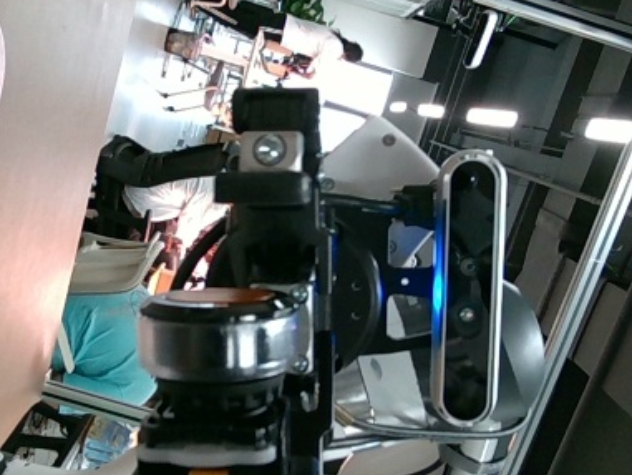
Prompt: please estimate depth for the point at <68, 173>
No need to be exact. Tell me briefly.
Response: Maybe 1201 mm.

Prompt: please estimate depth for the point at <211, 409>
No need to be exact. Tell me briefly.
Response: Maybe 125 mm.

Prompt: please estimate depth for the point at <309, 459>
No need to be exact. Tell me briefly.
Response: Maybe 151 mm.

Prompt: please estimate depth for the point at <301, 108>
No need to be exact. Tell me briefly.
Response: Maybe 196 mm.

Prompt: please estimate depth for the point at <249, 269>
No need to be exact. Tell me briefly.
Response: Maybe 186 mm.

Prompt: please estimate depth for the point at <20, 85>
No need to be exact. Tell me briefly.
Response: Maybe 883 mm.

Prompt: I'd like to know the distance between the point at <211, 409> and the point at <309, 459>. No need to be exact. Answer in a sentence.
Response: I'd say 37 mm.

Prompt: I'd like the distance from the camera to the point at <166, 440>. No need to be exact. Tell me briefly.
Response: About 120 mm.

